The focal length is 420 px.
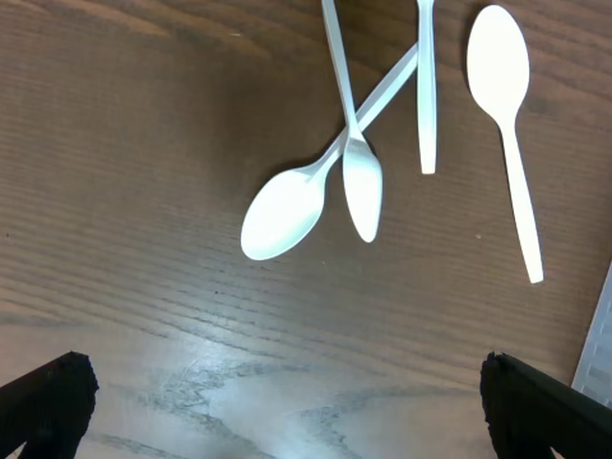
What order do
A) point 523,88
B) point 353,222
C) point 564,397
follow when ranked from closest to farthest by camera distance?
point 564,397 → point 353,222 → point 523,88

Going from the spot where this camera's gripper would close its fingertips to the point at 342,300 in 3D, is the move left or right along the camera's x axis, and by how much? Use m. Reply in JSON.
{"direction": "right", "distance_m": 0.028}

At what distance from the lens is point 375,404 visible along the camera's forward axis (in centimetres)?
26.5

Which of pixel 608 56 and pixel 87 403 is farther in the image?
pixel 608 56

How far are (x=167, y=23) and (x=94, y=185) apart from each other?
0.106 metres

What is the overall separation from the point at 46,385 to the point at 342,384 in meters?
0.211

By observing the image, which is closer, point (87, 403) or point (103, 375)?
point (87, 403)

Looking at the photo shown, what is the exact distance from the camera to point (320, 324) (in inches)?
10.19

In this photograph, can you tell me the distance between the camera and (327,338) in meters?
0.260

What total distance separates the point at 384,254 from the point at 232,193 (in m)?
0.101

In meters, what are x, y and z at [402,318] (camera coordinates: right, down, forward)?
(0.060, 0.056, 0.263)

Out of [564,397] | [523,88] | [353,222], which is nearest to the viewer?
[564,397]

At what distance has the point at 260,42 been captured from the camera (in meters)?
0.246

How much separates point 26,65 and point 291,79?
6.23 inches

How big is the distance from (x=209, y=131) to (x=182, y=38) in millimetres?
57

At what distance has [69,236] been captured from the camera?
24.3 cm

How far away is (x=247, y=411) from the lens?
0.258m

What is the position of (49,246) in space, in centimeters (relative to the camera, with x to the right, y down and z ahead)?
(-15.6, 1.1, 24.2)

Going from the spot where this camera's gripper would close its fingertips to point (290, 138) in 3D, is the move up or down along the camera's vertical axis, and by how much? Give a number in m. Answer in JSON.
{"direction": "up", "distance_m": 0.089}

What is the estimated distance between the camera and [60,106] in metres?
0.238

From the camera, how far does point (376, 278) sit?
0.854ft

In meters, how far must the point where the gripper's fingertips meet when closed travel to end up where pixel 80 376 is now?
0.044

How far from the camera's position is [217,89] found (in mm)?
246

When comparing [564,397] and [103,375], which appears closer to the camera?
[564,397]

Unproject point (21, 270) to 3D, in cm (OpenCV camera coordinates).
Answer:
(-17.4, 2.5, 24.1)

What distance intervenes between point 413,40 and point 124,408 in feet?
0.948

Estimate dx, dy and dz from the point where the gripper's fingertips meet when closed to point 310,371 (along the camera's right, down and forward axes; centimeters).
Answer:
(0.9, 5.5, 16.5)
